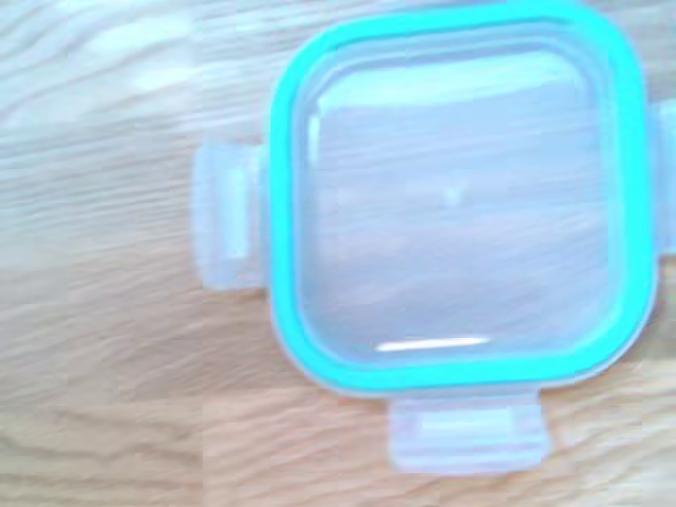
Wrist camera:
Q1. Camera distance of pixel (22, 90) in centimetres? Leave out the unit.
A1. 24

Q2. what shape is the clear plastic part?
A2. It's a square with rounded corners.

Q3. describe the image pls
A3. A clear plastic container lid with a bright turquoise seal and side clips sits on a wood-grain surface.

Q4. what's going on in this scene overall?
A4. A transparent snap-on lid with a turquoise rim is on a light wood-grain surface, with clip tabs visible on the left, right and bottom. The right tab is cut off by the frame edge. The image is a bit blurry and nothing else is on the surface in view.

